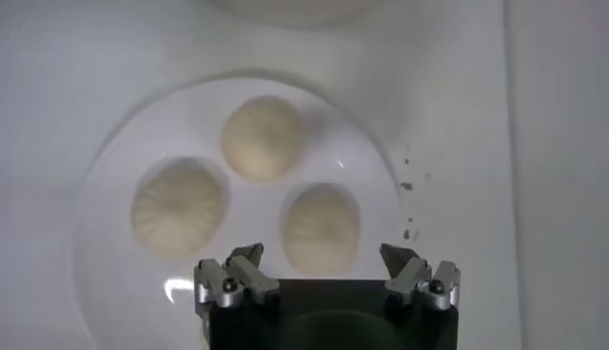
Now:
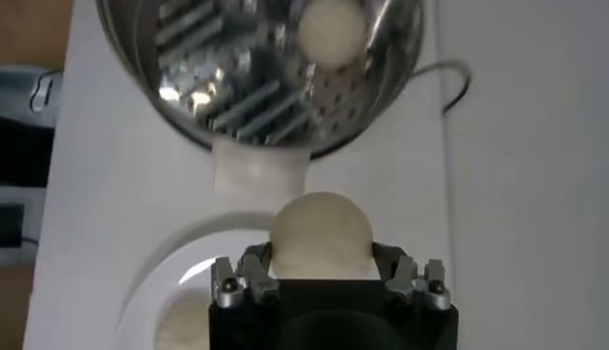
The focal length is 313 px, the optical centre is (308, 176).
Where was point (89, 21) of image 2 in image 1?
out of view
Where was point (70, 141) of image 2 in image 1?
out of view
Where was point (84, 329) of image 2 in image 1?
[29, 199]
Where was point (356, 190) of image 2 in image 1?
[410, 34]
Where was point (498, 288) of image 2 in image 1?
[591, 175]
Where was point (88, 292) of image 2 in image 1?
[33, 149]
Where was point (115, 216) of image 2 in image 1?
[69, 45]
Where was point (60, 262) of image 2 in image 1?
out of view
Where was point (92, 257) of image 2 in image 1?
[37, 100]
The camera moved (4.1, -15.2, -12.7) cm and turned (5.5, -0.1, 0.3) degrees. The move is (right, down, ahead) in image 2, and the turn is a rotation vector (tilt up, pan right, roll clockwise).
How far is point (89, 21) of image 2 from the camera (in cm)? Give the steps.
Same point in image 1: out of view, so can't triangulate
Depth ≈ 47.4 cm
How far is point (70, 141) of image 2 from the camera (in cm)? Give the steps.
Same point in image 1: out of view, so can't triangulate
Depth ≈ 44.1 cm
